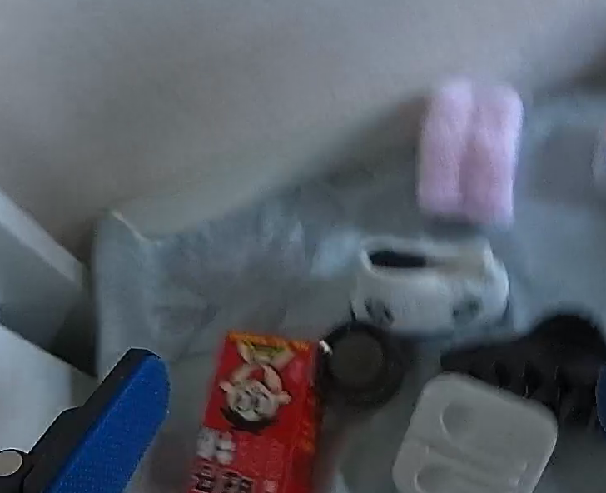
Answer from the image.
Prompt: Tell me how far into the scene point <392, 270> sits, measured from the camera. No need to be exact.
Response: ~24 cm

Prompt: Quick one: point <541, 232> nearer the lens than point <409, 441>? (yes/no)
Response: no

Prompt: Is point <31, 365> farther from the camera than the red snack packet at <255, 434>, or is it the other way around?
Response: point <31, 365>

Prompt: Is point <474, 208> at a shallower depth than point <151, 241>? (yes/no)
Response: yes

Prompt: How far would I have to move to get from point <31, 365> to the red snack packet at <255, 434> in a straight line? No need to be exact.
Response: ~17 cm

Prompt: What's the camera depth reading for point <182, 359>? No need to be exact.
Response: ~29 cm

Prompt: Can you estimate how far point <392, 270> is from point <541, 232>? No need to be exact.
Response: ~10 cm

